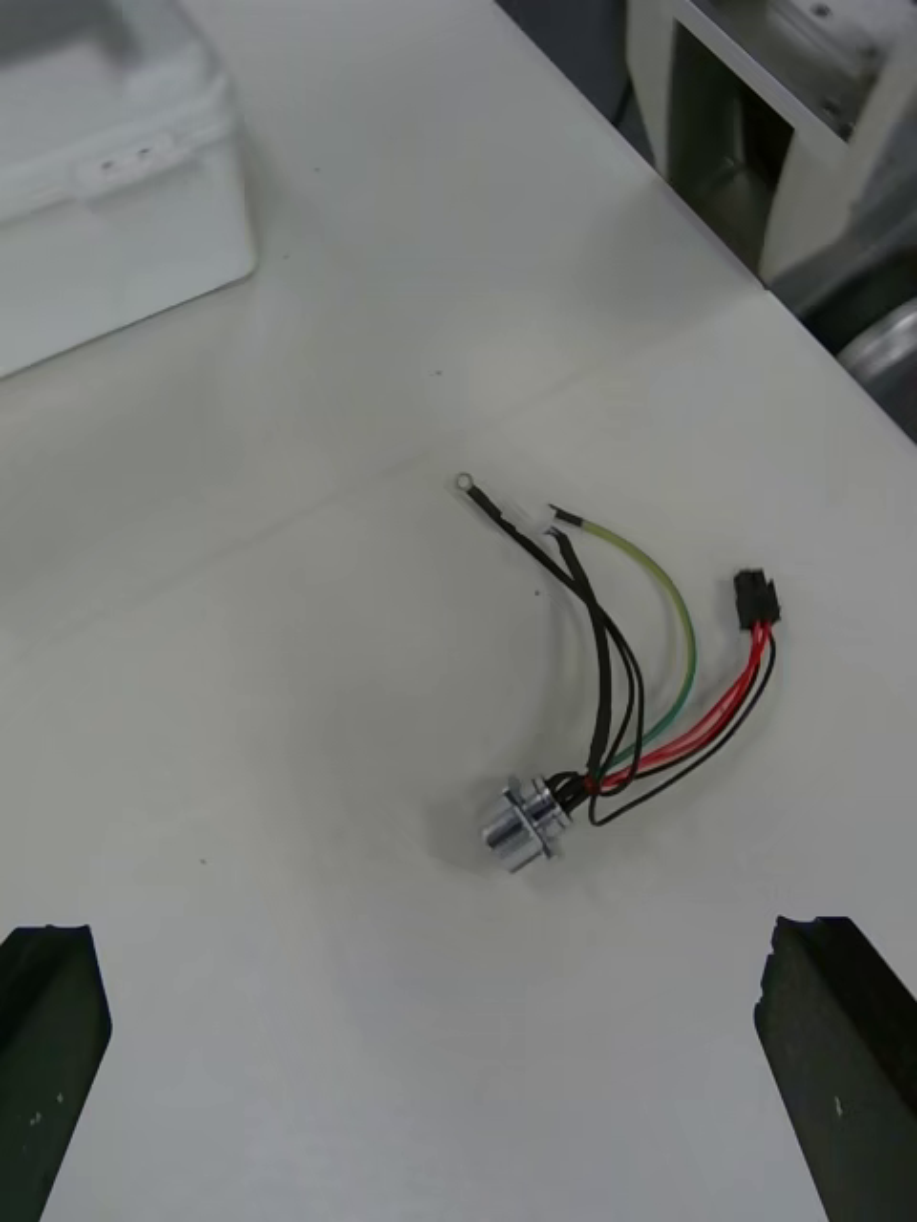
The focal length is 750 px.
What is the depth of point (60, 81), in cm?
26.5
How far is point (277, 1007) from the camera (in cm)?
27.2
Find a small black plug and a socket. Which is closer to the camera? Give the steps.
Small black plug: pixel (755, 598), depth ≈ 33.6 cm
Socket: pixel (520, 829), depth ≈ 28.9 cm
Depths: 28.9 < 33.6
Closer: socket
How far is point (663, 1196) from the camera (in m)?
0.258
